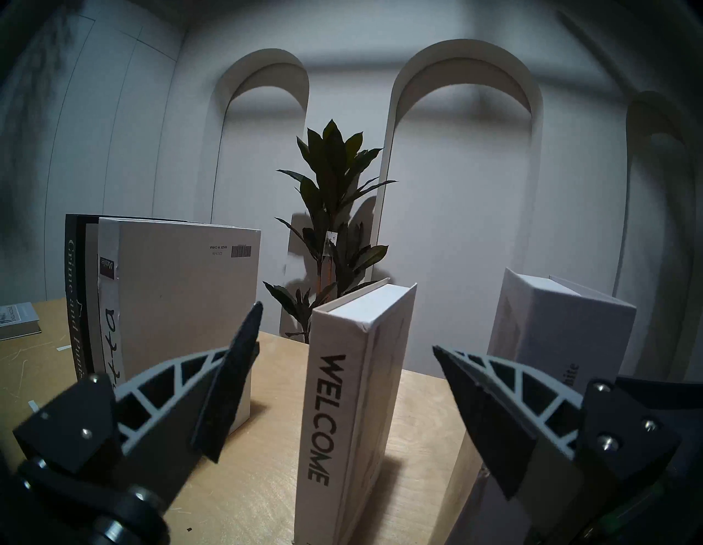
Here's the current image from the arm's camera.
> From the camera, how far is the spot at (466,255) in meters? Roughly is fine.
That's 1.5 meters.
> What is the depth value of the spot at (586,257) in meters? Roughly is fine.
1.2 meters, roughly.
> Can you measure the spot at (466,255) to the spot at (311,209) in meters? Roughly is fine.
Roughly 0.9 meters in a straight line.
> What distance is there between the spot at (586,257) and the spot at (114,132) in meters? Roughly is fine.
Close to 2.9 meters.
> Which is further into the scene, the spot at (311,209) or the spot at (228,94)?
It's the spot at (228,94).
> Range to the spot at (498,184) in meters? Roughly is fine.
1.4 meters or so.
